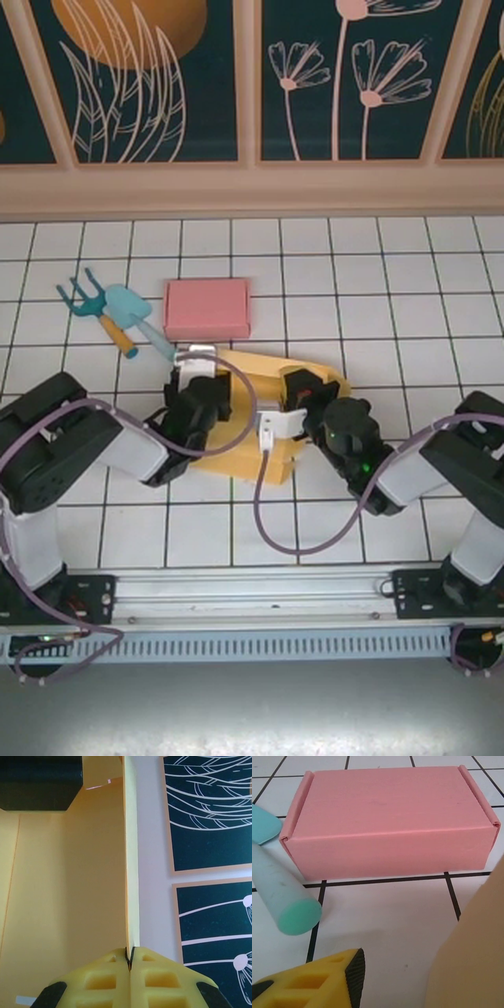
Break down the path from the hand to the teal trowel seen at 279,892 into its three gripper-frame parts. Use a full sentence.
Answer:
Relative to the gripper's fingertips, the teal trowel seen at 279,892 is positioned 7.4 centimeters left, 1.4 centimeters up and 3.5 centimeters forward.
